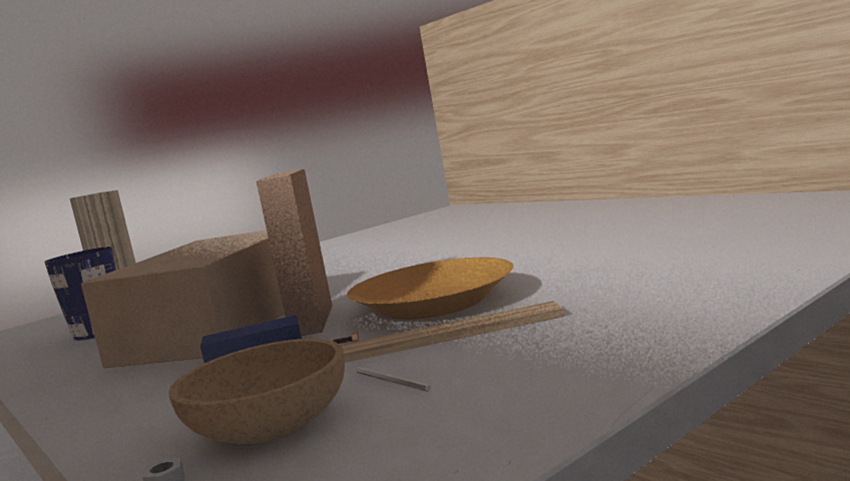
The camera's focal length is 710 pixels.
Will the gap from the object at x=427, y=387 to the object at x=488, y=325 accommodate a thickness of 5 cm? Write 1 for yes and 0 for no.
0
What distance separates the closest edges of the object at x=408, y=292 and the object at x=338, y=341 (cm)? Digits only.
3
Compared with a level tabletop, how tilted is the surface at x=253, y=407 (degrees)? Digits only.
85
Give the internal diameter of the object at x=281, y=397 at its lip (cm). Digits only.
9
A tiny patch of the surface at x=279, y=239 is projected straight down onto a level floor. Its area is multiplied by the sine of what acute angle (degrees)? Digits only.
0
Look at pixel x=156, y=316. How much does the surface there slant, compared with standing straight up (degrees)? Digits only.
0
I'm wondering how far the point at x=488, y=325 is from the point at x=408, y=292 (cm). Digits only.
17
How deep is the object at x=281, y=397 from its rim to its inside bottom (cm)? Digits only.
3
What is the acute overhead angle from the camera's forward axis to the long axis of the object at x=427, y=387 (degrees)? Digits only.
39
